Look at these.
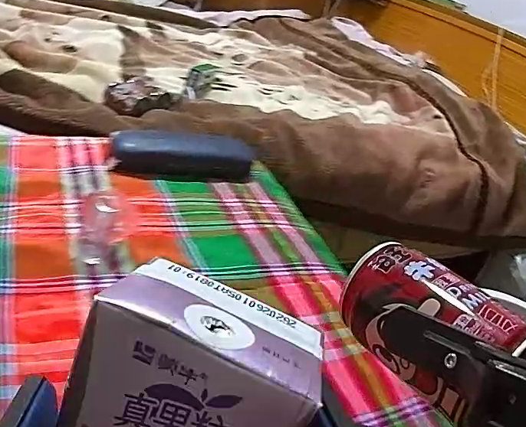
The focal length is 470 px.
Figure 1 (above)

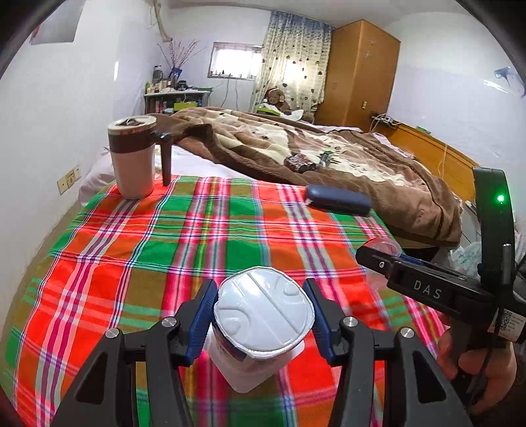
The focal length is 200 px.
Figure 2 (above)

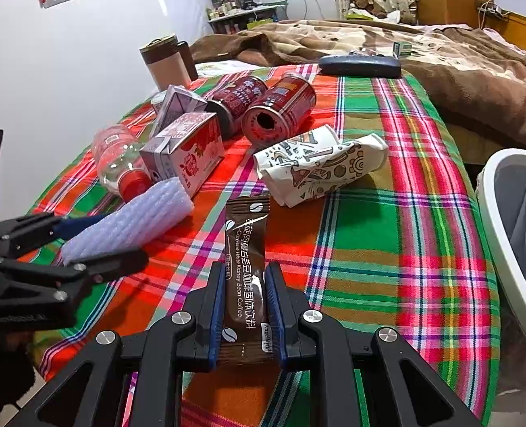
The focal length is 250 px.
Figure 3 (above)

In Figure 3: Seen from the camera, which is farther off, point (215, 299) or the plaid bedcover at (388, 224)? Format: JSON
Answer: {"estimate": "plaid bedcover at (388, 224)"}
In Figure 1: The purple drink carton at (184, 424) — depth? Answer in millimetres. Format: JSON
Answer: {"estimate_mm": 92}
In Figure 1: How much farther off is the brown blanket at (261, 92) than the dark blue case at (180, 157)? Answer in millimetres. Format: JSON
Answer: {"estimate_mm": 616}
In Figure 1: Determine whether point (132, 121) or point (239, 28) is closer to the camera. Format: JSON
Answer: {"estimate": "point (132, 121)"}
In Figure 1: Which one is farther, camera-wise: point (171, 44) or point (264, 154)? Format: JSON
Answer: {"estimate": "point (171, 44)"}
